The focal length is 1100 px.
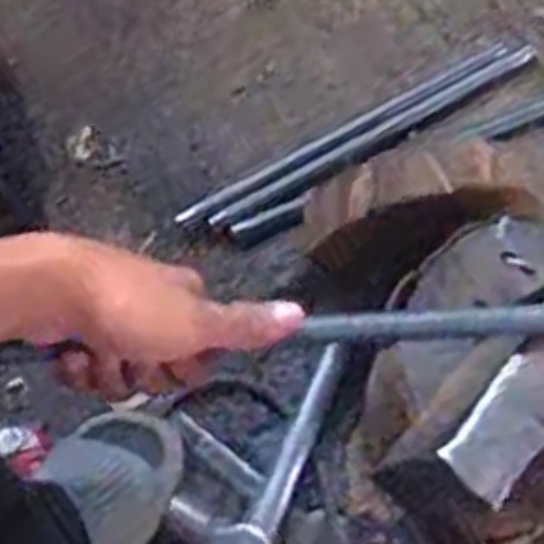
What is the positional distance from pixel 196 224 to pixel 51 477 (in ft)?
0.81

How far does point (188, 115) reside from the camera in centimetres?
99.8

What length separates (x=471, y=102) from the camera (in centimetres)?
99.2

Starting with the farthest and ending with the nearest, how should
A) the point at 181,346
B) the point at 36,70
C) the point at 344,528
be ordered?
the point at 36,70 > the point at 344,528 > the point at 181,346

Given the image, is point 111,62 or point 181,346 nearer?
point 181,346

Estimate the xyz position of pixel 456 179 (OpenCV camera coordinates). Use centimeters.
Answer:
(13.4, -6.8, 79.6)

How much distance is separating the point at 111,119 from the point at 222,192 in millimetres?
129

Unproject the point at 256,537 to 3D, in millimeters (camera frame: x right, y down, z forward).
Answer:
(-13, 207, 867)

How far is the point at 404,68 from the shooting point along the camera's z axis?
1.00m

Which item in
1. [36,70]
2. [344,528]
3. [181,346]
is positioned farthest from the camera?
[36,70]

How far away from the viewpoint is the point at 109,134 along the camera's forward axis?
3.253ft

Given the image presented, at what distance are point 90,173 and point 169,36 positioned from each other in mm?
153

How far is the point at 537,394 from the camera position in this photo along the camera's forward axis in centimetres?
57.7

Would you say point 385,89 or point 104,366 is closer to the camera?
point 104,366

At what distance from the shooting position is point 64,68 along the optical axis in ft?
3.31

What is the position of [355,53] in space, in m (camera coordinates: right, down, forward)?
(0.077, -0.203, 1.012)

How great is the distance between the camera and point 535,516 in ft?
2.96

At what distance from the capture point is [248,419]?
93.9 centimetres

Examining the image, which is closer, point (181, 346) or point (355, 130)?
point (181, 346)

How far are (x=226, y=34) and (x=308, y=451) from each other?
394 millimetres

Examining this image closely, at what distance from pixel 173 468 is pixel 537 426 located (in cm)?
38.0

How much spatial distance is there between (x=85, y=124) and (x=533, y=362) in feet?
1.79

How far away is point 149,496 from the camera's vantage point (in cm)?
86.2
